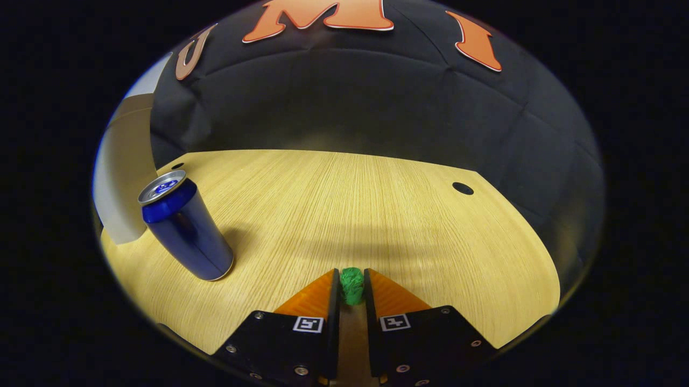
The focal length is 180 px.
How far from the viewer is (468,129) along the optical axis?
1.051ft

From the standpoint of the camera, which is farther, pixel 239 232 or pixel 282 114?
pixel 282 114

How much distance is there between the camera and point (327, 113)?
34.8 cm

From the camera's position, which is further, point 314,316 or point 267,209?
point 267,209

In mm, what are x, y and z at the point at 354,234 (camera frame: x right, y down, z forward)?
(11, 51, 205)

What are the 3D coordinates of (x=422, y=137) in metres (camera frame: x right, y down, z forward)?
(0.189, -0.169, 0.368)

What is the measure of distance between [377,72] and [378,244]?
0.363m

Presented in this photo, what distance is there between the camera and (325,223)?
218mm

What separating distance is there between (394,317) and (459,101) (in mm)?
451

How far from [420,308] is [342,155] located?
39.5 centimetres

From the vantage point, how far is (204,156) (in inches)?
16.27

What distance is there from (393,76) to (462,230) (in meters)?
0.354

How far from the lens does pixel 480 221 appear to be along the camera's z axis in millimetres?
223

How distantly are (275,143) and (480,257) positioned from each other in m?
0.522

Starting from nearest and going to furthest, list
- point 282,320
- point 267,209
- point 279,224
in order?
point 282,320
point 279,224
point 267,209

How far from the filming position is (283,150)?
1.425 ft

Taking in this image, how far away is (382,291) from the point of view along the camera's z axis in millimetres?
102

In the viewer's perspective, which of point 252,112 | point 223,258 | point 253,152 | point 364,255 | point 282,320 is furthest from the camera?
point 253,152

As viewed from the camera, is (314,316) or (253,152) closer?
(314,316)

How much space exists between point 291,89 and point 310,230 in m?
0.344

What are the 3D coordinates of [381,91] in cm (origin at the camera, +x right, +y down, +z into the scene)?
(7.7, -25.7, 29.5)

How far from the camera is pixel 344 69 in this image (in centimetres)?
26.0

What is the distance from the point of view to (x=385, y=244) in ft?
0.629
